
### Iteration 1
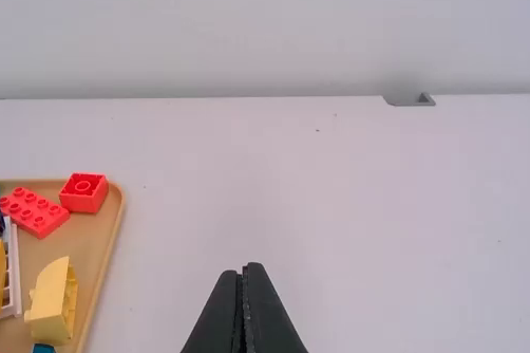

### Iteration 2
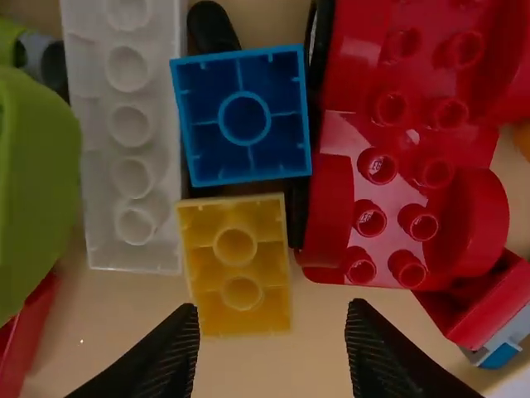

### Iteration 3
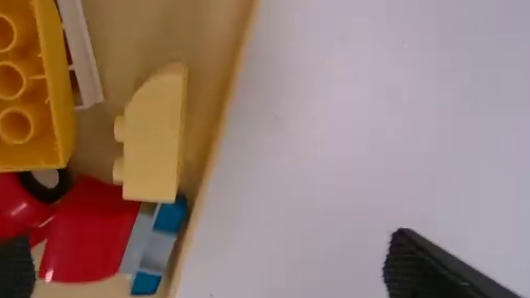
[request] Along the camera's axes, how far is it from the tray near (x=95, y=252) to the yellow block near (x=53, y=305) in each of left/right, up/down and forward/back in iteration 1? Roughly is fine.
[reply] left 2 mm, down 14 mm and back 72 mm
